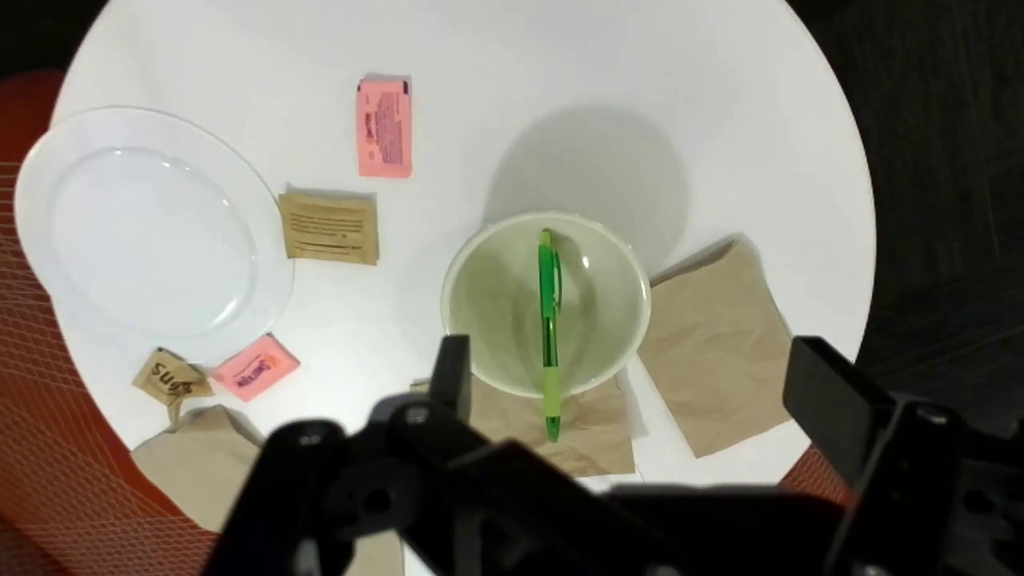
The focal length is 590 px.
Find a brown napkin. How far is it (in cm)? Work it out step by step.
Pixel: (716, 342)
Endpoints: (652, 378), (782, 321)
Span in pixels = sqrt((782 - 652)^2 + (378 - 321)^2) = 142 px
Actual span: about 10.8 cm
Depth = focal length * actual span / span in pixels = 590 * 10.8 / 142 = 44.9 cm
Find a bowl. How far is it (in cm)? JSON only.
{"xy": [489, 290], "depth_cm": 41.3}
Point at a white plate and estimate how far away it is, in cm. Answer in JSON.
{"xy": [147, 214], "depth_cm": 39.6}
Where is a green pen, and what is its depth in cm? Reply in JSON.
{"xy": [549, 265], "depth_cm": 39.4}
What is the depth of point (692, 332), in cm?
44.9
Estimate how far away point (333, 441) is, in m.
0.105
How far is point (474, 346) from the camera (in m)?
0.381
